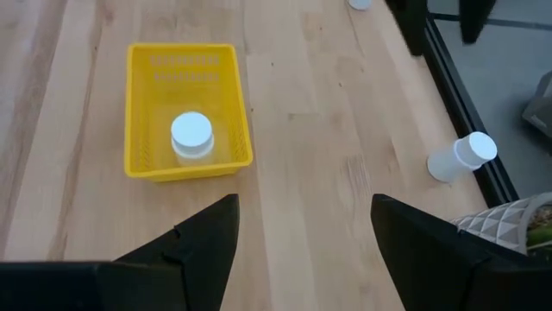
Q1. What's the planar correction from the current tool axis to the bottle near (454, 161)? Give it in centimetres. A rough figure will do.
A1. right: 20 cm and down: 7 cm

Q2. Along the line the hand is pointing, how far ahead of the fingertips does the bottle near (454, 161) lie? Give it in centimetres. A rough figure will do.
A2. 21 cm

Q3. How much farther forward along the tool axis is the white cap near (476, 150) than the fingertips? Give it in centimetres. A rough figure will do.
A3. 20 cm

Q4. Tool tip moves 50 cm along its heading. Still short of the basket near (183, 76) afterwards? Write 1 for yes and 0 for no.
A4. 0

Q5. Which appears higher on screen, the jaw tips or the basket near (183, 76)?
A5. the basket near (183, 76)

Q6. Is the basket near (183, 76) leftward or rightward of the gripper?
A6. left

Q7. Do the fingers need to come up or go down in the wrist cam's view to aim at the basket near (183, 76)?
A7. up

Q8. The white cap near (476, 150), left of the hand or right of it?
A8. right

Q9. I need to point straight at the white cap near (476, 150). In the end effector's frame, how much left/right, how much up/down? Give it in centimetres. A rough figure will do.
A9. right: 21 cm and down: 5 cm

